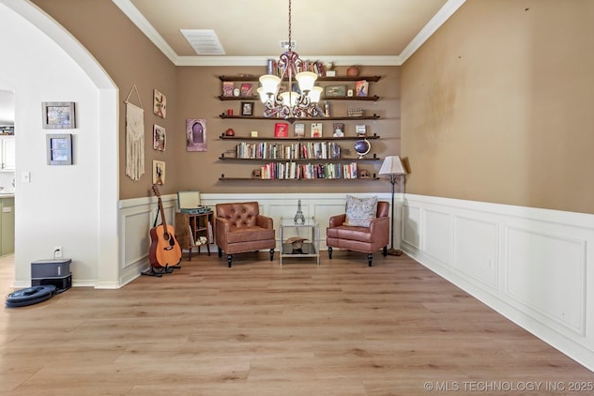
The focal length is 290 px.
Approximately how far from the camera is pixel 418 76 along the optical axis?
13.4 ft

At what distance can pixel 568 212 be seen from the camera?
186cm

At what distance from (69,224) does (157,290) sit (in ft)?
3.81

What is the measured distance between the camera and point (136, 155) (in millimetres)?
3393

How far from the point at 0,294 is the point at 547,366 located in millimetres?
4609

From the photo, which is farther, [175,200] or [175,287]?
[175,200]

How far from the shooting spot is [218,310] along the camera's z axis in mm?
2523

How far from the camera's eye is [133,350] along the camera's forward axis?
75.0 inches

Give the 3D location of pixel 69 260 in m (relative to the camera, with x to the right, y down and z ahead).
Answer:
(-2.37, 0.65, 2.98)

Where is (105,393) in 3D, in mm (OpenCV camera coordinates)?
(-1013, 1035, 1513)

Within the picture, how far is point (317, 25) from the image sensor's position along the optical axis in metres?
3.60

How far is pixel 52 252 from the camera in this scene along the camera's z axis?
3.01 m

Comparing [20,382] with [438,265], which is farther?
[438,265]

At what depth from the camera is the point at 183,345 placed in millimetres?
1959

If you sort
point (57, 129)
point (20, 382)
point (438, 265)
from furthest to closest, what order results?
point (438, 265), point (57, 129), point (20, 382)

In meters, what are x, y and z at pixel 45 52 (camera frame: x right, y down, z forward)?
(-2.54, -1.47, 2.88)

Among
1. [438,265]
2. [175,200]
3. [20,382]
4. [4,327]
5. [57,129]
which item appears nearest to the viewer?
[20,382]

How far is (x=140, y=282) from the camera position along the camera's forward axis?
126 inches

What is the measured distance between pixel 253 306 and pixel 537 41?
3.08 meters

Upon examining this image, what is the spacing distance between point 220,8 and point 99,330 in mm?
3390

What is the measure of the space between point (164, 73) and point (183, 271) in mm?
2866

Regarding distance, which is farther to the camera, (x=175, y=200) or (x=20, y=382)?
(x=175, y=200)

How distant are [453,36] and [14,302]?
510 centimetres
